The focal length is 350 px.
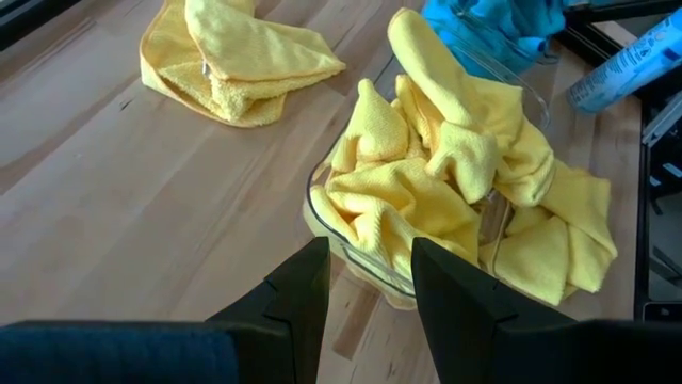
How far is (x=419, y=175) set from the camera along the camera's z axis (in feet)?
0.85

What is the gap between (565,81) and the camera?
564 mm

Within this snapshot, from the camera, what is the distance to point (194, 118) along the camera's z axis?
339mm

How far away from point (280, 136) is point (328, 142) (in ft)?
0.17

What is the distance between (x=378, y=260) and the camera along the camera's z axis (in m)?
0.23

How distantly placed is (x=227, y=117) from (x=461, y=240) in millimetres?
243

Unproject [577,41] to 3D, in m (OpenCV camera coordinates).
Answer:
(0.410, -0.271, 0.599)

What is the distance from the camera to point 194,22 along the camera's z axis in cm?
34.9

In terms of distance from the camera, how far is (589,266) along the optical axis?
1.271ft

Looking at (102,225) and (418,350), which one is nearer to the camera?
(102,225)

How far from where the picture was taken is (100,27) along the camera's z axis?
0.34 metres

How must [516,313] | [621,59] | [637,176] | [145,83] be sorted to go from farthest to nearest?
[637,176] → [621,59] → [145,83] → [516,313]

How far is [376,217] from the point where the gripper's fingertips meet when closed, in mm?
108

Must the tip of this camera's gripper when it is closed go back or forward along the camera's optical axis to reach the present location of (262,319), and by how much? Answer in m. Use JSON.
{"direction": "back", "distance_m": 0.051}

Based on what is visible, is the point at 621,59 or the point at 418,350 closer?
the point at 418,350

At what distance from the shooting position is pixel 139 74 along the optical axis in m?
0.34

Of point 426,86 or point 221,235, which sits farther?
point 221,235

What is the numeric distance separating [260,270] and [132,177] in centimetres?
13.9

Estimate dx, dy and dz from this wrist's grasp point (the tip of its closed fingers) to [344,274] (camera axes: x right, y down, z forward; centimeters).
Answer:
(-0.9, 5.7, 22.2)

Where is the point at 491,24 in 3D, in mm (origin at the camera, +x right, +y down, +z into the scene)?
(164, -189, 378)

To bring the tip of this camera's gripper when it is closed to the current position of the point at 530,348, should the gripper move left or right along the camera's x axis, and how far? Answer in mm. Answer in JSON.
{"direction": "right", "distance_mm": 17}

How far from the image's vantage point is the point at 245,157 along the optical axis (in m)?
0.34

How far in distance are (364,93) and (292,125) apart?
0.12m

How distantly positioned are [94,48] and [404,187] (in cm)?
32.5

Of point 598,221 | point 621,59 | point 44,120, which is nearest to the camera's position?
point 44,120

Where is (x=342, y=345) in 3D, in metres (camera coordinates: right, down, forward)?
(-0.001, 0.134, 0.308)

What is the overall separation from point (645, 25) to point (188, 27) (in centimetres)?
76.3
